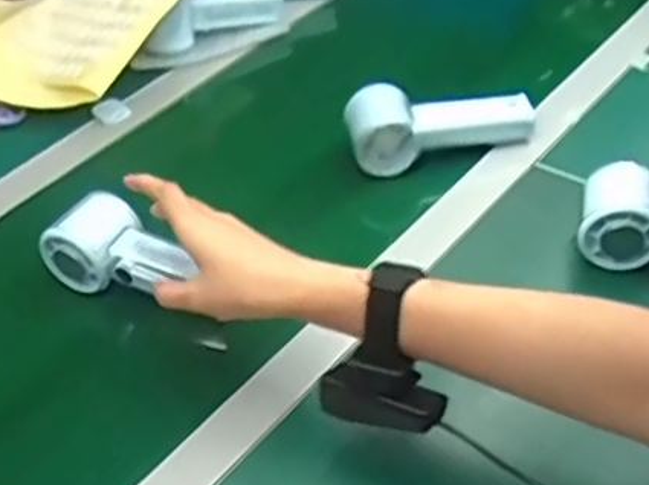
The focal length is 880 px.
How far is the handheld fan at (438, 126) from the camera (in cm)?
73.2
